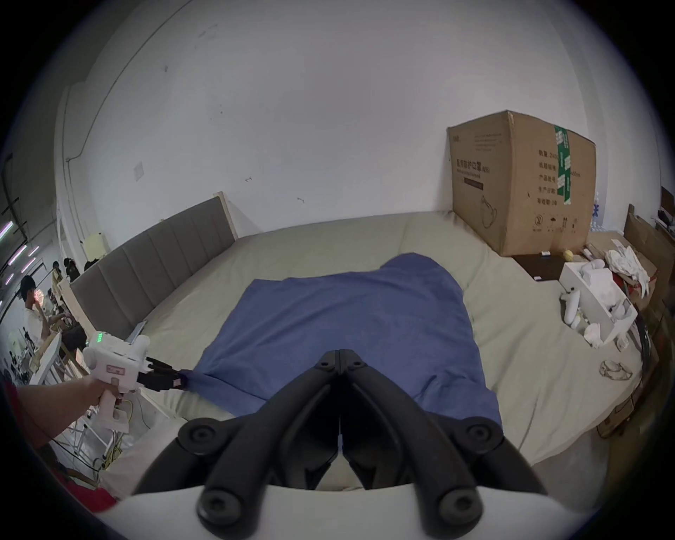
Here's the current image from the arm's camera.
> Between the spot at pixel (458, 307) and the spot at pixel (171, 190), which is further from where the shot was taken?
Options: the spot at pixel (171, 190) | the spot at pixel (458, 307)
the spot at pixel (171, 190)
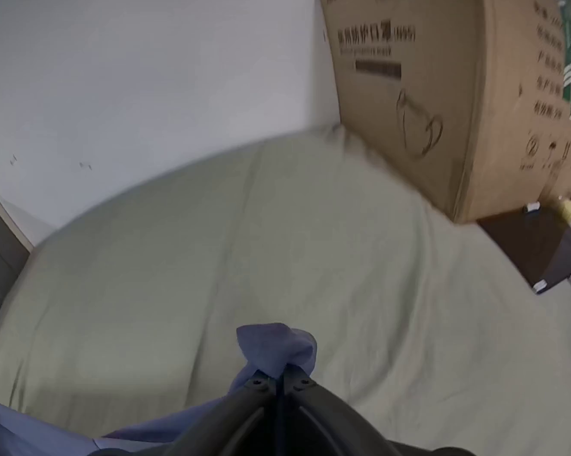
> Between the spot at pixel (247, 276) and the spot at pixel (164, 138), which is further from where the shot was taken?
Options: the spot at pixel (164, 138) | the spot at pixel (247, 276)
the spot at pixel (164, 138)
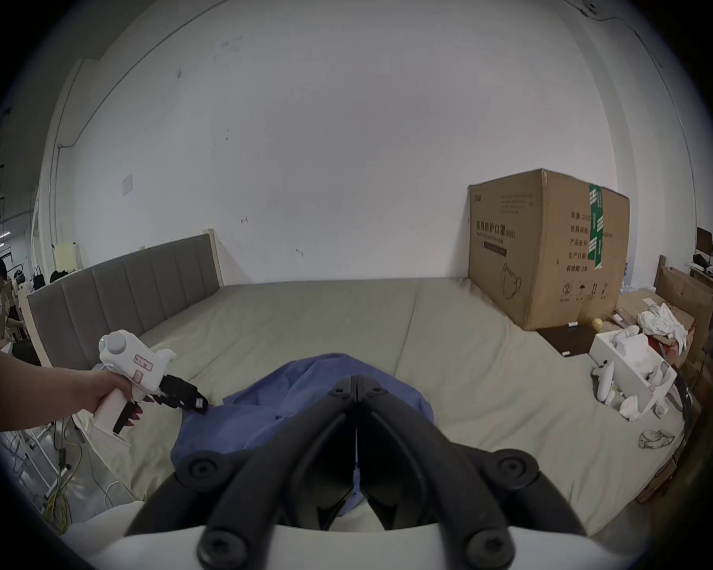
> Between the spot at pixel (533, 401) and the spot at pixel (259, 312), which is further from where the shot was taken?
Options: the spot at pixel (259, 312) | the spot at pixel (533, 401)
the spot at pixel (259, 312)
